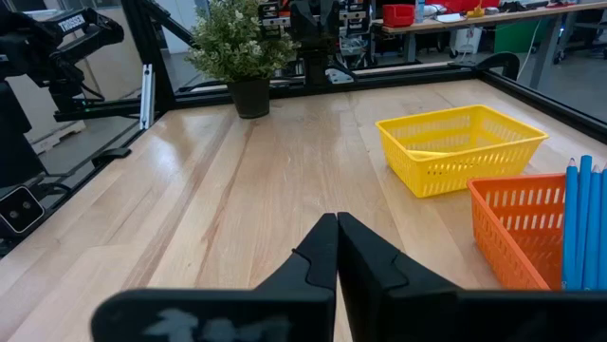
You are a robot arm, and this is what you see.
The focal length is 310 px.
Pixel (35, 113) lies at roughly 2.744 m from the camera.
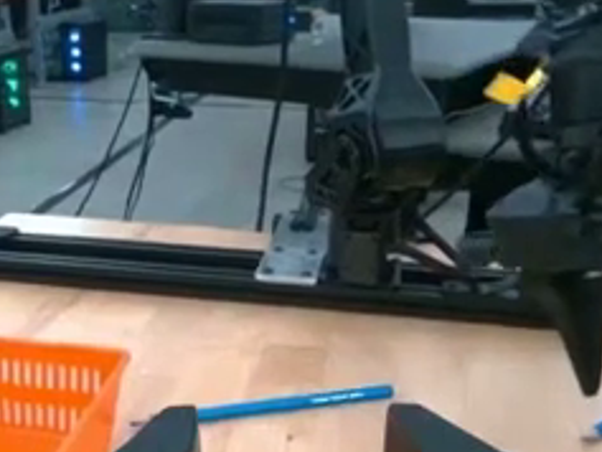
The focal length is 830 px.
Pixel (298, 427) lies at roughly 0.493 m from the camera.
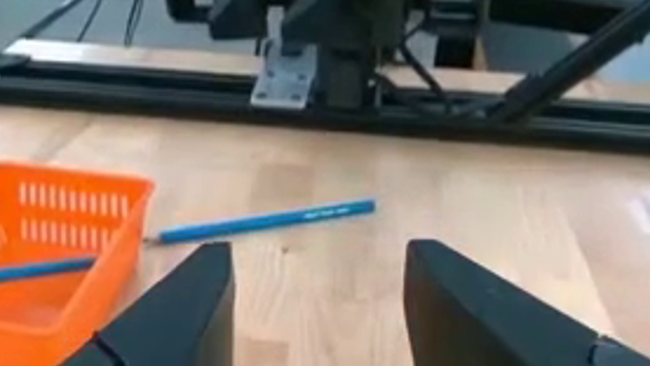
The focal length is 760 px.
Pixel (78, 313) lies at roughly 0.378 m from the camera.
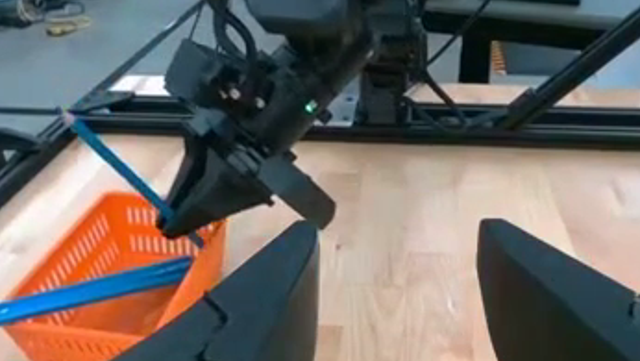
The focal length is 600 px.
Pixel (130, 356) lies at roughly 0.063 m from the camera.
